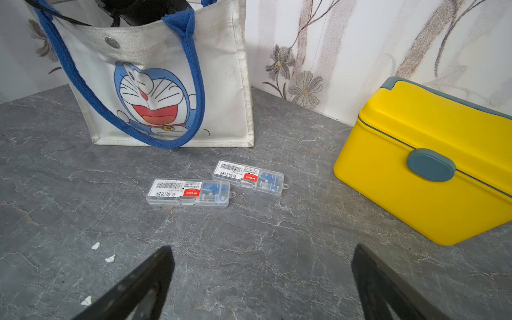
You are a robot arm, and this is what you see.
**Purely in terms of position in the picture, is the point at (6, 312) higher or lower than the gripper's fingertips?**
lower

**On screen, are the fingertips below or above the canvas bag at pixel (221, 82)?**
below

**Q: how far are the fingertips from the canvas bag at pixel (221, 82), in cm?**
26

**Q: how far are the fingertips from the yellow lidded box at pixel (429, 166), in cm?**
25

